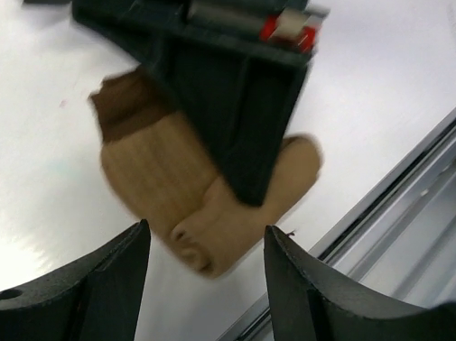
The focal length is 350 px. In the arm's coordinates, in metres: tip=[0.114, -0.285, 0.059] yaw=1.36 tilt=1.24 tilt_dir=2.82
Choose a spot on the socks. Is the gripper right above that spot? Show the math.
Socks: pixel (177, 188)
Where the gripper would land: (195, 239)
Error right in the image ≈ -0.009 m
Error up in the image ≈ 0.026 m
Image right, in the arm's axes = (cos(yaw), sin(yaw)) = (cos(1.36), sin(1.36)) = (0.209, 0.978)
Image up, in the arm's axes = (-sin(yaw), cos(yaw)) = (-0.978, 0.209)
Move = error right × image right + error up × image up = -0.009 × (0.209, 0.978) + 0.026 × (-0.978, 0.209) = (-0.027, -0.003) m
Goal = tip + move = (0.114, -0.285) + (-0.027, -0.003) = (0.087, -0.288) m
Length of the move = √((-0.027)² + (-0.003)²) = 0.027 m
Lined up (within 0.02 m)? 0.027 ≥ 0.02, so no
